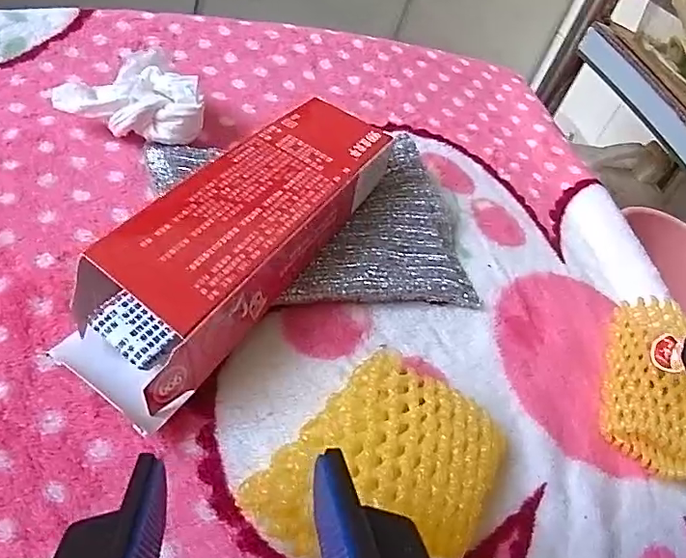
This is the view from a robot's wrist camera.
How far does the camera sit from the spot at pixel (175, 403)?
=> about 163 mm
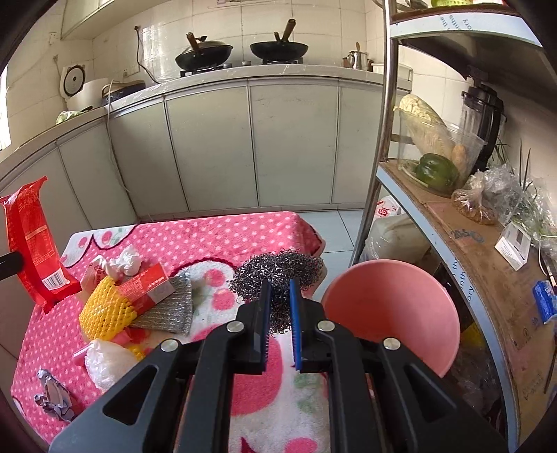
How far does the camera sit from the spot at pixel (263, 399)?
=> about 155 mm
